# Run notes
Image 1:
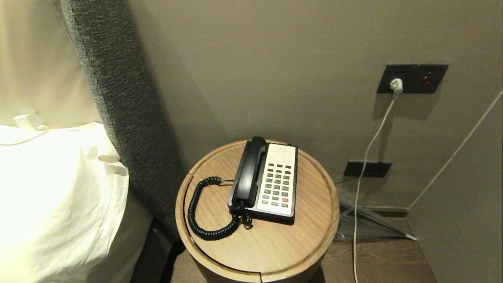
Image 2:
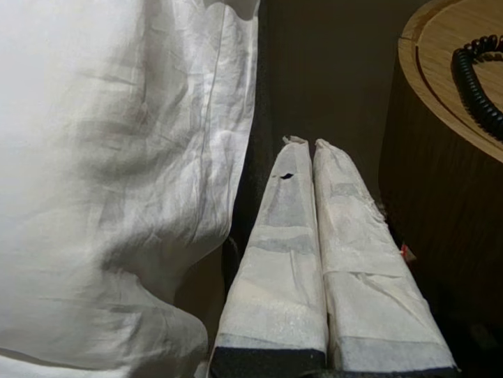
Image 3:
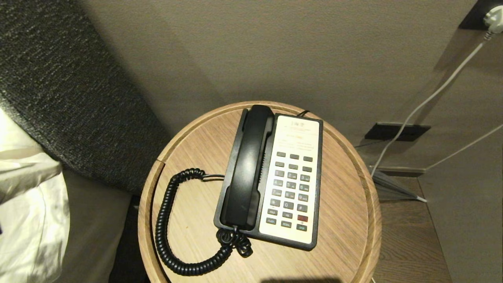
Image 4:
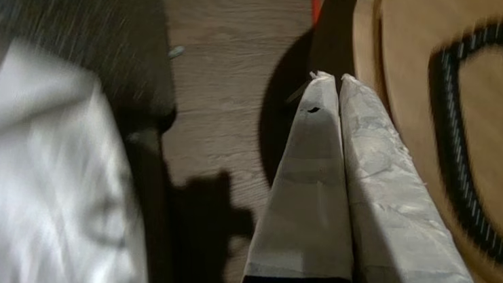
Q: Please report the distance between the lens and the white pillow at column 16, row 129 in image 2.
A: About 0.251 meters
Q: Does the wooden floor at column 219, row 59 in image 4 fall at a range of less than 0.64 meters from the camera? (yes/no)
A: No
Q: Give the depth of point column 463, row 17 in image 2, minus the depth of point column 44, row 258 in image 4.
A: 0.244 meters
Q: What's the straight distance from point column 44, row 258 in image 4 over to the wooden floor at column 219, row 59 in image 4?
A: About 0.659 meters
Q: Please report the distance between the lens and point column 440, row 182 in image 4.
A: About 0.253 meters
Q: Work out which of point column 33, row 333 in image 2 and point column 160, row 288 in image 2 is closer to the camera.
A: Point column 33, row 333 in image 2
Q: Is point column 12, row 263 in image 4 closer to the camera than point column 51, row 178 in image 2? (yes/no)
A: Yes
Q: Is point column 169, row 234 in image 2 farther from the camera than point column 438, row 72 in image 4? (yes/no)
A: Yes
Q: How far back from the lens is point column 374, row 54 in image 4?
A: About 0.253 meters
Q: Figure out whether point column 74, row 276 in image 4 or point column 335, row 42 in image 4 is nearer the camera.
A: Point column 74, row 276 in image 4
